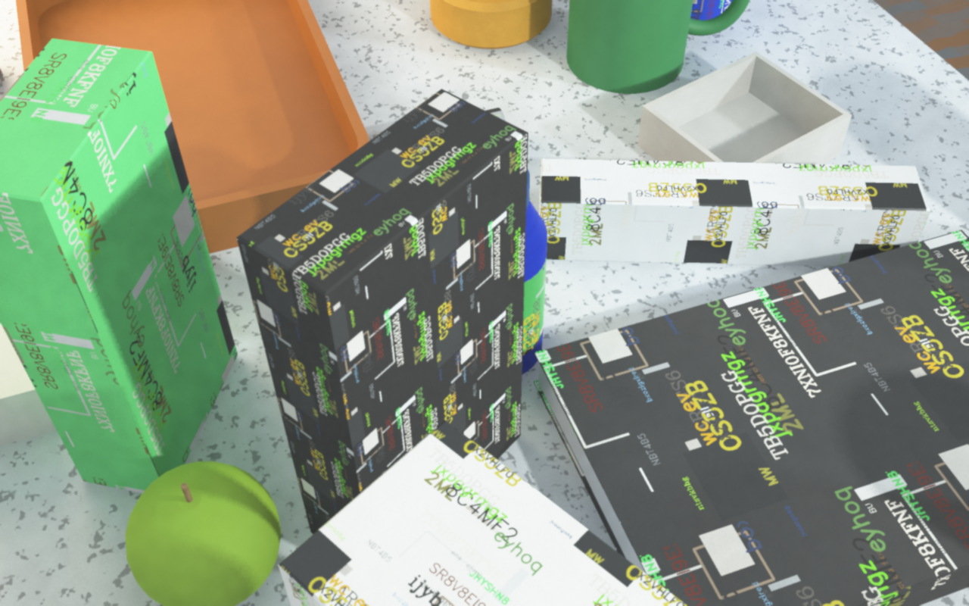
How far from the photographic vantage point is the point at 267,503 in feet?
1.44

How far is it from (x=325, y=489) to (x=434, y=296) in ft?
0.34

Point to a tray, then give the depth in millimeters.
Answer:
(744, 119), 662 millimeters

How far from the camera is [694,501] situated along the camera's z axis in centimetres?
45.7

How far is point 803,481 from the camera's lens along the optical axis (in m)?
0.46

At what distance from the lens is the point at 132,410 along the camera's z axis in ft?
1.44

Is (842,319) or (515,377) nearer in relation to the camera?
(515,377)

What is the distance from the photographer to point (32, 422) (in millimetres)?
505

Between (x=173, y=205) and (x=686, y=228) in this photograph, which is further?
(x=686, y=228)

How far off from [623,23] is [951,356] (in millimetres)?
274

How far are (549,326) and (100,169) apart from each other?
0.814 ft

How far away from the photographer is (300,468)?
43.2cm

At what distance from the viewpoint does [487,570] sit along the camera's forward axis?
11.48 inches

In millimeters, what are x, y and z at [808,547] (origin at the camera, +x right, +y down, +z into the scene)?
(133, 100, 443)

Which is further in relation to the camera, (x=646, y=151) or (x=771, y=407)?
(x=646, y=151)

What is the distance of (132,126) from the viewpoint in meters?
0.40

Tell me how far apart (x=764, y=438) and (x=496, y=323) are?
5.53 inches

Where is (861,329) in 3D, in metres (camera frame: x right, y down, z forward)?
(0.183, 0.013, 0.521)
